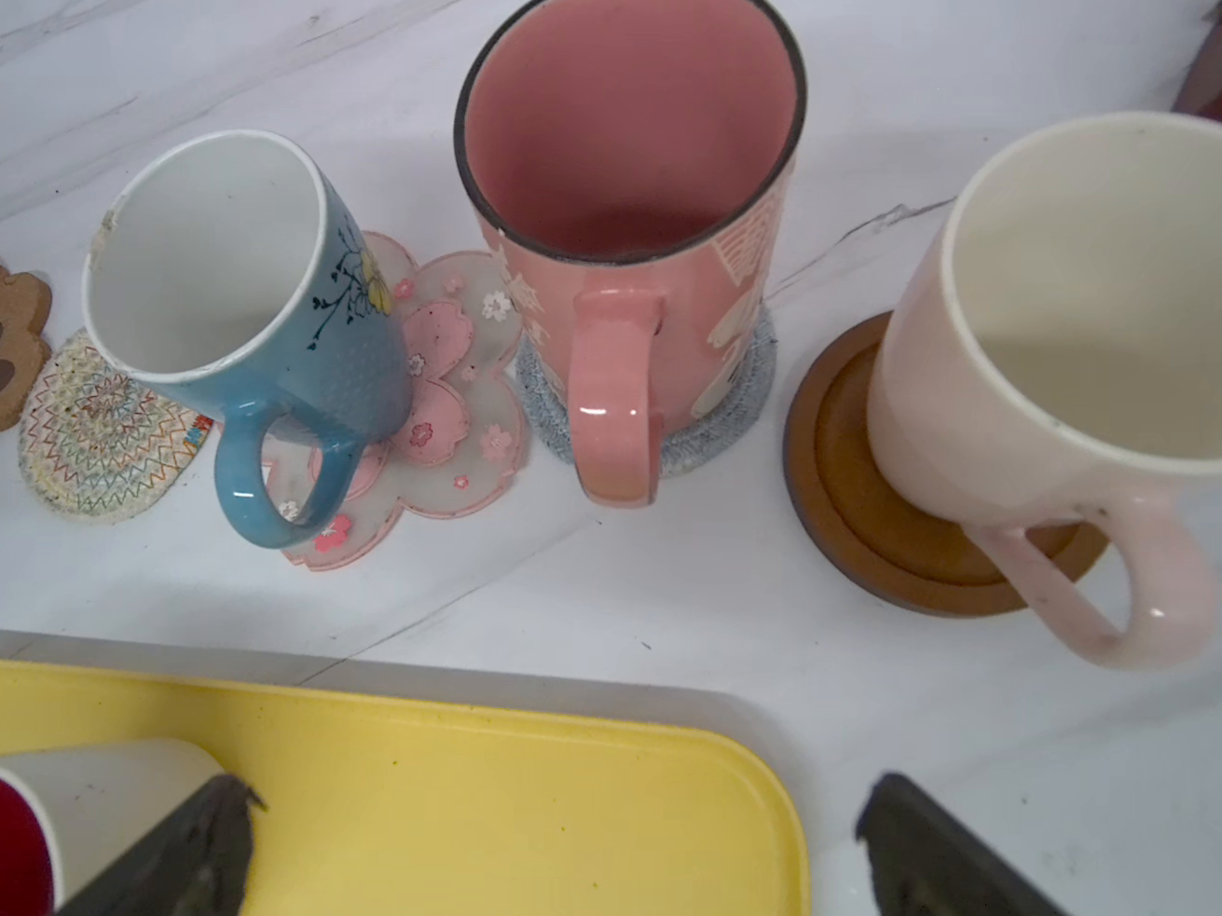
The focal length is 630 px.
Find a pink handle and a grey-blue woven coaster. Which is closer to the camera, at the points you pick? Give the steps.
Pink handle: at (613, 416), depth ≈ 14.2 cm
Grey-blue woven coaster: at (688, 447), depth ≈ 24.7 cm
Comparison: 14.2 < 24.7
Closer: pink handle
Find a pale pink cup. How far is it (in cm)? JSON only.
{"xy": [632, 94], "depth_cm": 19.8}
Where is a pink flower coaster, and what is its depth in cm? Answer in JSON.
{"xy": [439, 471], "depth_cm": 26.6}
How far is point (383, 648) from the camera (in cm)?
25.0
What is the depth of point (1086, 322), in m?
0.186
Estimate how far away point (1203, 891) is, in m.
0.185
